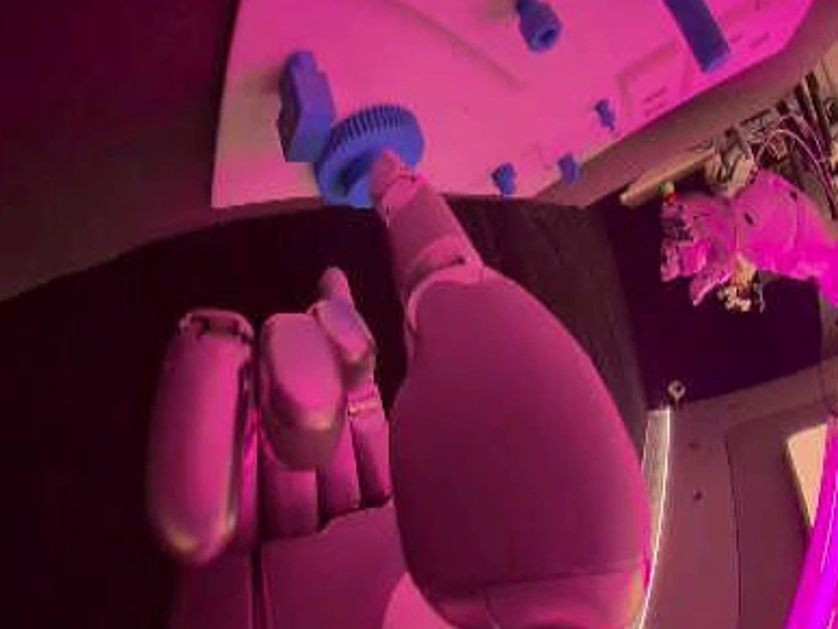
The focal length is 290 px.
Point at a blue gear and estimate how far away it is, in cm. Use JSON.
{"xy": [353, 145], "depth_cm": 12.6}
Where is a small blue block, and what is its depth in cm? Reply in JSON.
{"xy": [307, 117], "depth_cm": 8.0}
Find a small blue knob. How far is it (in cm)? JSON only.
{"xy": [541, 27], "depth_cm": 7.1}
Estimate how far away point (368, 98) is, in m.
0.117
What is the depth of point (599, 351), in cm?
148.5
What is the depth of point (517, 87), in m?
0.142
